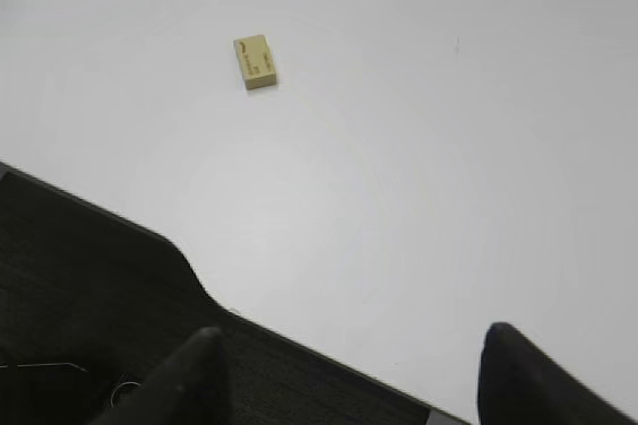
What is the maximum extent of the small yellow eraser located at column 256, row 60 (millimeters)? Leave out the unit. 35
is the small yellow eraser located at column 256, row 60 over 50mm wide nope
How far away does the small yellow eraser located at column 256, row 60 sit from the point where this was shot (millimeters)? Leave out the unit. 358
